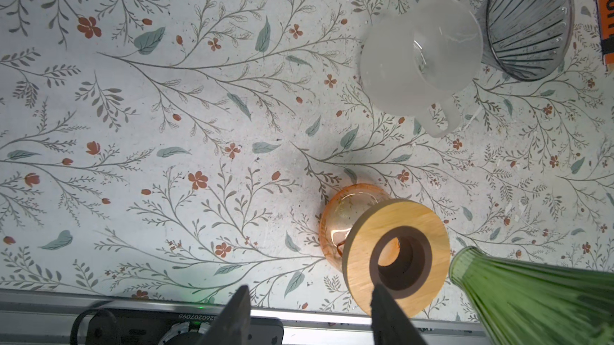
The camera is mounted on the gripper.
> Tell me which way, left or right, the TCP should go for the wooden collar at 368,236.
right
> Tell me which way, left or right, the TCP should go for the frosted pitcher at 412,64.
right
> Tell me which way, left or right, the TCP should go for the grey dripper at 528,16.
right
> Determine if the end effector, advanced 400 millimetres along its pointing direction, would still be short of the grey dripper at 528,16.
no
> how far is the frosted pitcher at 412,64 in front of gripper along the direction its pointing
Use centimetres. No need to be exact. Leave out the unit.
16
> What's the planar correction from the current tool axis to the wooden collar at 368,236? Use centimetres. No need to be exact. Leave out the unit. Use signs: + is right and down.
[5, 5]
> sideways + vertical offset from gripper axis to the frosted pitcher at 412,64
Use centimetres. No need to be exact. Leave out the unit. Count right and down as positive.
[9, -6]
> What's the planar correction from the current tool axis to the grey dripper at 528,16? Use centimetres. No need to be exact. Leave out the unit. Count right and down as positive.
[25, -10]
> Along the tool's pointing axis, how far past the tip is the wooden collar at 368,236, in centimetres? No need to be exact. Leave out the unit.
9
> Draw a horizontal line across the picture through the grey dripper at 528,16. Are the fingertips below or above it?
below
